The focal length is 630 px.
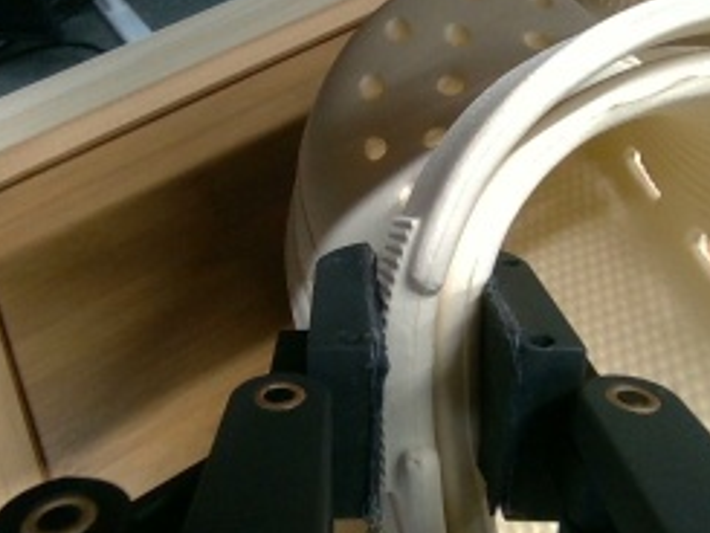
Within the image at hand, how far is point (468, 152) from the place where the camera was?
0.280 ft

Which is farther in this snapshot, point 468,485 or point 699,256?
point 699,256

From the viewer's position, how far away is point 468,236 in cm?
8.5

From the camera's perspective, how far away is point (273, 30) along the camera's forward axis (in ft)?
1.01

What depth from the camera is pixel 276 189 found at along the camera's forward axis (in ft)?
0.81

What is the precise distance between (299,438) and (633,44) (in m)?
0.07

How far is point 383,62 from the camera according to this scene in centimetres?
16.3

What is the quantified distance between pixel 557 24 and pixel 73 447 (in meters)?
0.18

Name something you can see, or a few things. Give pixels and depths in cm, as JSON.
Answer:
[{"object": "heel strap", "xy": [679, 68], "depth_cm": 9.2}, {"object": "rack", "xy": [126, 267], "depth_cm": 23.1}]

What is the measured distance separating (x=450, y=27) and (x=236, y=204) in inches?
4.50

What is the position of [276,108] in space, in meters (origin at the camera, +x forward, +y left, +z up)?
(0.275, 0.034, 0.069)

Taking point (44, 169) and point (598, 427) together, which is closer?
point (598, 427)

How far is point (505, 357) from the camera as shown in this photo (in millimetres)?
76

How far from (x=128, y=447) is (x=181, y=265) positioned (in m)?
0.07

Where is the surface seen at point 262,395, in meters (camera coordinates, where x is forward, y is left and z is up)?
(0.071, 0.010, -0.014)

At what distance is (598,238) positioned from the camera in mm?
184

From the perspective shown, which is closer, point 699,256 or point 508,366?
point 508,366

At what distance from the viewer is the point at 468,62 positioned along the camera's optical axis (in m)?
0.16
